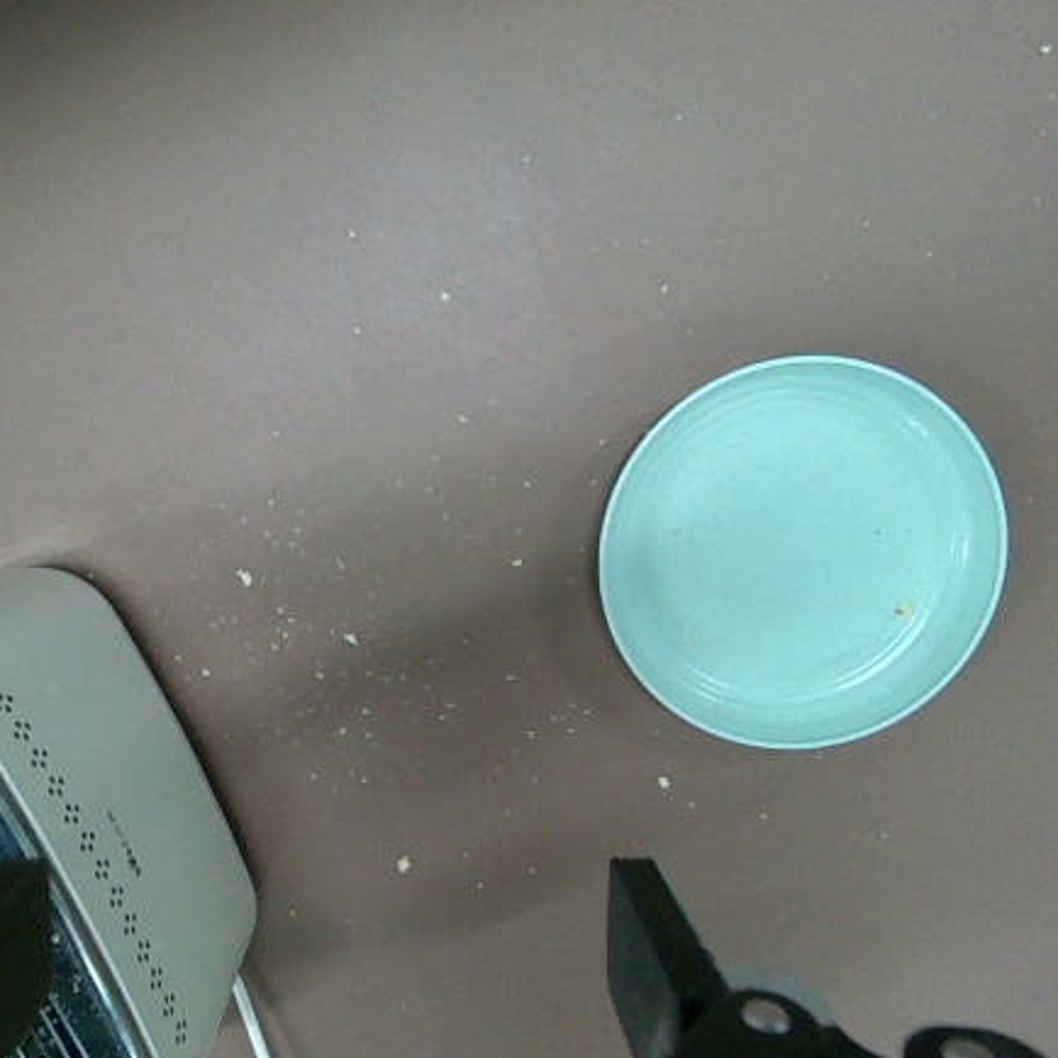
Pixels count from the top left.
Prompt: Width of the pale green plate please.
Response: 20 centimeters.

